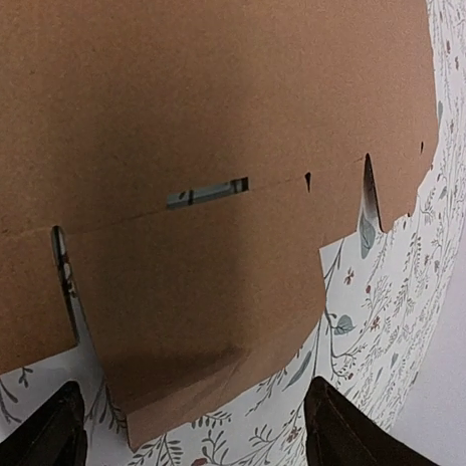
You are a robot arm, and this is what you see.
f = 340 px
With the gripper as reference, the cardboard @ 33,108 sits to the left.
The up/down offset of the cardboard @ 33,108 from the tool axis, in the tool frame, is 81 millimeters up.
In the gripper's forward direction, the gap from the tips to the cardboard @ 33,108 measures 17 millimeters.
